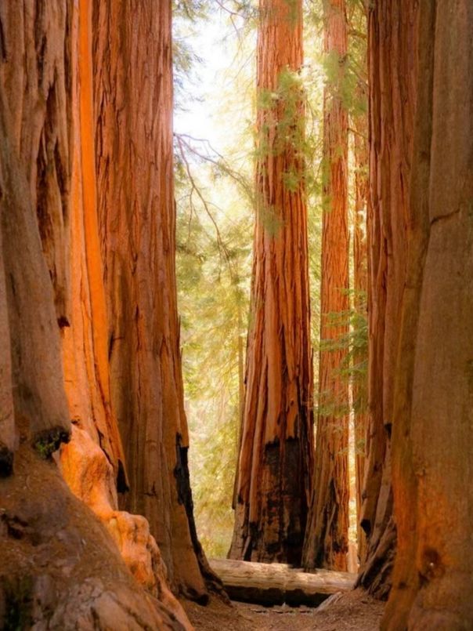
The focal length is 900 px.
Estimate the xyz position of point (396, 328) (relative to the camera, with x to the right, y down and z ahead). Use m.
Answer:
(1.32, 0.11, 7.39)

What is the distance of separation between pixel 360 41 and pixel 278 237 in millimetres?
3629

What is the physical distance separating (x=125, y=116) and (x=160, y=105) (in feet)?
1.63

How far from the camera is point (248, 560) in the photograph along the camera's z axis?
1224cm

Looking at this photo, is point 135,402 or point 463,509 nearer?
point 463,509

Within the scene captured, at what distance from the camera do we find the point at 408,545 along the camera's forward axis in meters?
4.67

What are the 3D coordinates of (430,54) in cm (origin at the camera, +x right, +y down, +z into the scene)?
(106, -142, 490)

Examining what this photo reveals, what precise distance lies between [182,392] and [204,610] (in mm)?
1919

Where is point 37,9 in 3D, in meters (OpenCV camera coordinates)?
(-1.06, -1.62, 4.77)

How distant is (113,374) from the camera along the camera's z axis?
7.30m

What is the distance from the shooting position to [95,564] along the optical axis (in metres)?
3.28

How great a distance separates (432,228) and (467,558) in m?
1.63

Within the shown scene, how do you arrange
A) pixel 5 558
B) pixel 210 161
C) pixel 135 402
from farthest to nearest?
pixel 210 161 → pixel 135 402 → pixel 5 558

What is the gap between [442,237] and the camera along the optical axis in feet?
14.8

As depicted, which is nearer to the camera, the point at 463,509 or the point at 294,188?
the point at 463,509

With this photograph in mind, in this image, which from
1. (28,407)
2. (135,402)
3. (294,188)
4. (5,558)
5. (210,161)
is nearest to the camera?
(5,558)

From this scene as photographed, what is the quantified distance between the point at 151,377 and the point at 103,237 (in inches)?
50.0

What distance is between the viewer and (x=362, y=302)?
41.8 ft

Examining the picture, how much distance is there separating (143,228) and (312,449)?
639 cm

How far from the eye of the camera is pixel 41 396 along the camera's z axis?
4.00 metres

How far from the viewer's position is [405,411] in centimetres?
471

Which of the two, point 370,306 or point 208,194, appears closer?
point 370,306

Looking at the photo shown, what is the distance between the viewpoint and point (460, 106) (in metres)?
4.54
